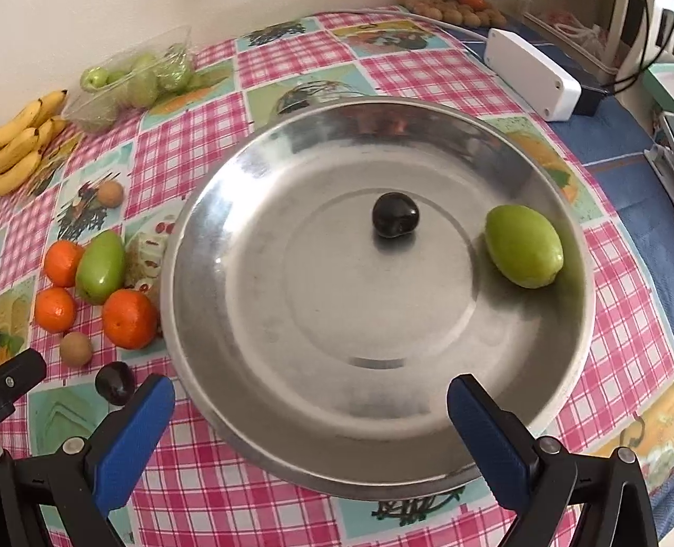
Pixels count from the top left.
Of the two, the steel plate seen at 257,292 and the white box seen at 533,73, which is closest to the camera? the steel plate
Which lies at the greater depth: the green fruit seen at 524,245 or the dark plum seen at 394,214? the dark plum
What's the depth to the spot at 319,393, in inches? 6.1 in
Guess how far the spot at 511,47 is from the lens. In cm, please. 22.8 cm
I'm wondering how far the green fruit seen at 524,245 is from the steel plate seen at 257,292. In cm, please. 15.0 cm
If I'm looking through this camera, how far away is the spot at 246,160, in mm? 196 mm
